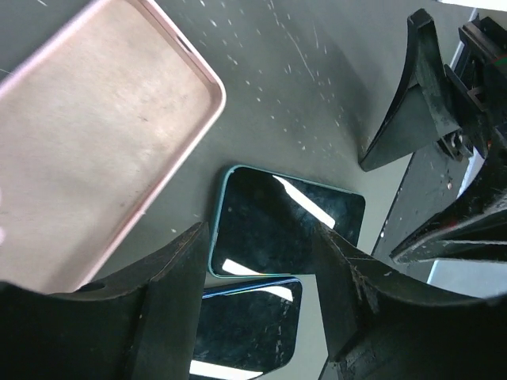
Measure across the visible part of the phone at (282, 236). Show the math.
True size ≈ 6.9 cm
Opposite edges: (274, 274), (297, 178)
Size in the image = √((297 - 274)² + (274 - 178)²) = 99 px
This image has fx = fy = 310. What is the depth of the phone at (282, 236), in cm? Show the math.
Distance = focal length × true size / size in the image = 310 × 6.9 / 99 = 21.6 cm
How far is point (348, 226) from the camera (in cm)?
26.0
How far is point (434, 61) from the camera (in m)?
0.202
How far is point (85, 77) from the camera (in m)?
0.143
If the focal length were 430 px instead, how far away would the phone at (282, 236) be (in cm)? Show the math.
Distance = focal length × true size / size in the image = 430 × 6.9 / 99 = 30.0 cm
